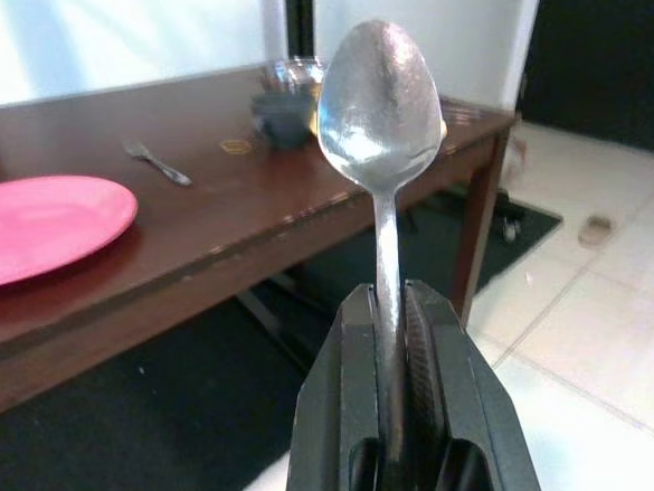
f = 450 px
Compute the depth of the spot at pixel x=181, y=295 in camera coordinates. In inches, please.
16.0 in
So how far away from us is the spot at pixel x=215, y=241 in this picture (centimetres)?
41.6 cm
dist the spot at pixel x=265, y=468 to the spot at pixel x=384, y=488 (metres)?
0.918 m
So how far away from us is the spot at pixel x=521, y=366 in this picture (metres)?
1.132 m
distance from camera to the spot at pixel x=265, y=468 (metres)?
0.891 m
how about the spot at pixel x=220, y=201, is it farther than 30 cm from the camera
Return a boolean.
true
